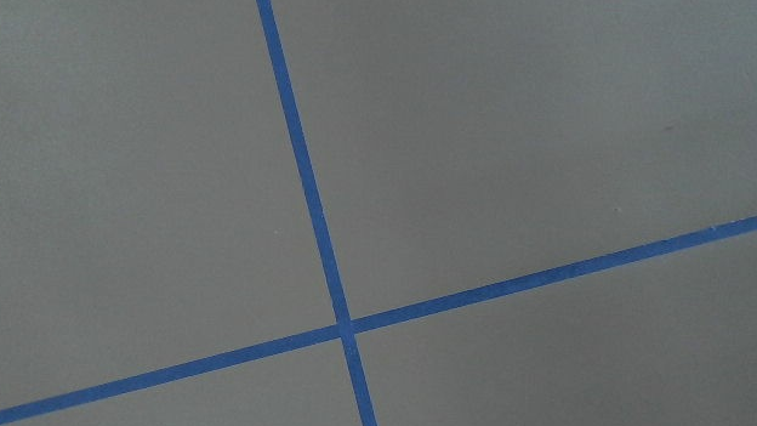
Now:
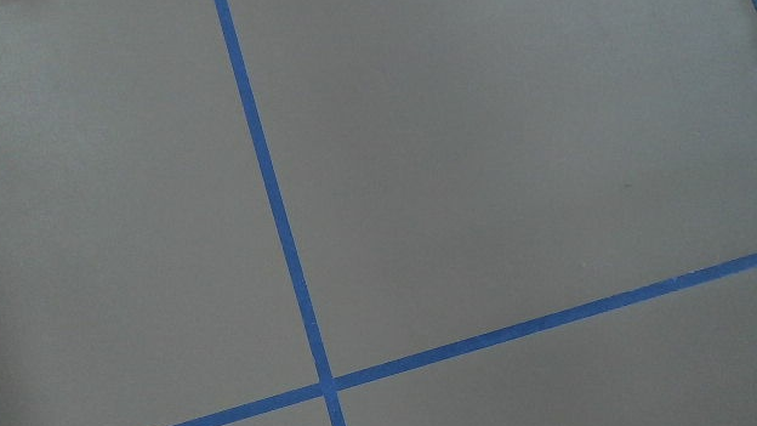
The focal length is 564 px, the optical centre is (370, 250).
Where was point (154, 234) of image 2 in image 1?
[165, 163]
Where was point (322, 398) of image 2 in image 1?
[339, 341]
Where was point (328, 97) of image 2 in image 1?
[354, 23]
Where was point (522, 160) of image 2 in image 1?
[559, 98]
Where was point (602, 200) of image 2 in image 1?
[641, 143]
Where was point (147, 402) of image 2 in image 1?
[154, 339]
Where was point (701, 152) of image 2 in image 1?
[748, 96]
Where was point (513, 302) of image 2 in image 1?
[544, 247]
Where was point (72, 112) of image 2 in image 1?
[79, 29]
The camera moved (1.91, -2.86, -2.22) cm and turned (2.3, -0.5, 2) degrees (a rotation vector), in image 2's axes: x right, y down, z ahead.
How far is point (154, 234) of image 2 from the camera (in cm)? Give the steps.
Same point in image 1: (165, 163)
Lens distortion: small
Without the rotation = (165, 163) rotated by (-2.3, 0.5, -2) degrees = (169, 193)
Shift in y = 193 − 234 = -41 px
Pixels from centre = 193 − 250 = -57 px
Depth = (focal length × move down − pixels from centre × move ahead) ÷ shift = (564 × (-2.86) − (-57) × (-2.22)) ÷ (-41) = (-1613.04 − 126.54) ÷ (-41) = -1739.58 ÷ (-41) = 42.4 cm
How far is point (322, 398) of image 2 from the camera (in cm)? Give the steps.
Same point in image 1: (339, 341)
Lens distortion: small
Without the rotation = (339, 341) rotated by (-2.3, 0.5, -2) degrees = (347, 365)
Shift in y = 365 − 398 = -33 px
Pixels from centre = 365 − 250 = 115 px
Depth = (focal length × move down − pixels from centre × move ahead) ÷ shift = (564 × (-2.86) − 115 × (-2.22)) ÷ (-33) = (-1613.04 − (-255.3)) ÷ (-33) = -1357.74 ÷ (-33) = 41.1 cm
